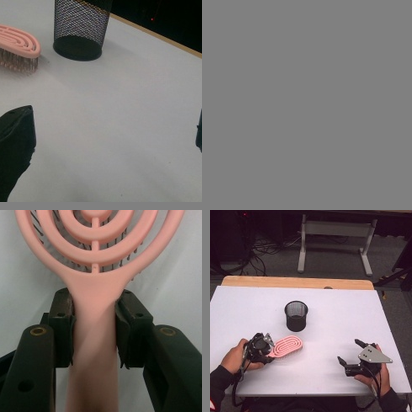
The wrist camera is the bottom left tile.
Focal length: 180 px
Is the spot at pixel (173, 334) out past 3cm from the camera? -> yes
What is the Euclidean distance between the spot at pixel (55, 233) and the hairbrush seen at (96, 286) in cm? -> roughly 3.1cm
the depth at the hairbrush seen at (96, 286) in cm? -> The hairbrush seen at (96, 286) sits about 8.7cm away.
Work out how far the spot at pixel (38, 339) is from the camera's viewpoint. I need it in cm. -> Maybe 6.6cm.
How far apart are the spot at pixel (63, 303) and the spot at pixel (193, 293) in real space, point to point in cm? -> About 8.3cm apart.
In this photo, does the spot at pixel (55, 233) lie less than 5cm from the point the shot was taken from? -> no
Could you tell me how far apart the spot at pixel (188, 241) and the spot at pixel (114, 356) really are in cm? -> Close to 8.7cm.
